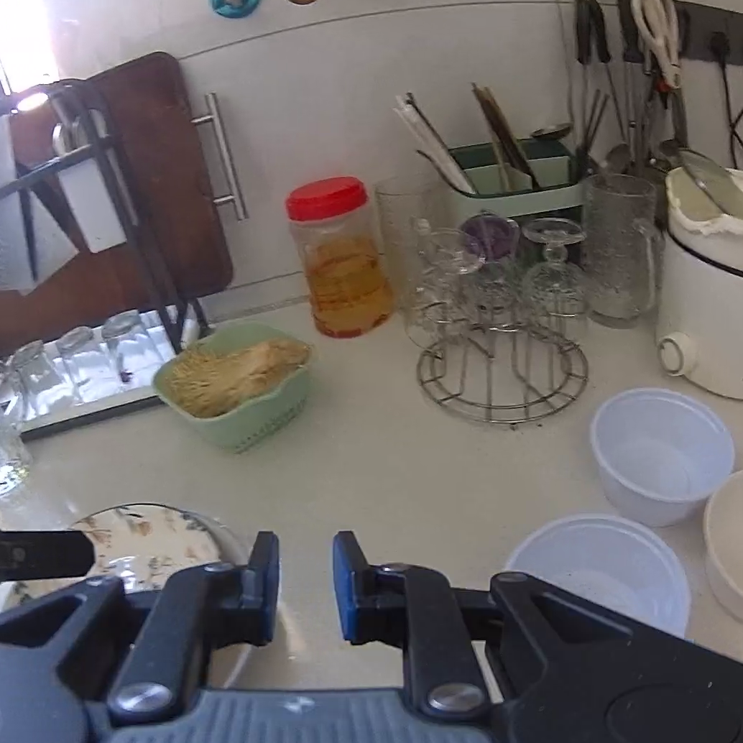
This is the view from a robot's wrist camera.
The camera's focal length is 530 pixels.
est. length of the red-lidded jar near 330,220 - 180 mm
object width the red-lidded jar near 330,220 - 85 mm
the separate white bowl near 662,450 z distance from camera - 366 mm
